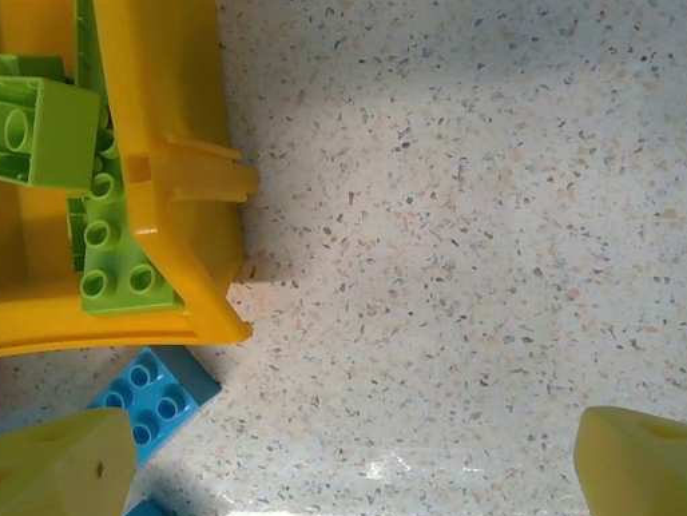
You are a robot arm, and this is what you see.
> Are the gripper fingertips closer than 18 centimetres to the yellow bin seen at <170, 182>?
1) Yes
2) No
1) Yes
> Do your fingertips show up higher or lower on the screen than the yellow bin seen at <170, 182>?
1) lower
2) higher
1) lower
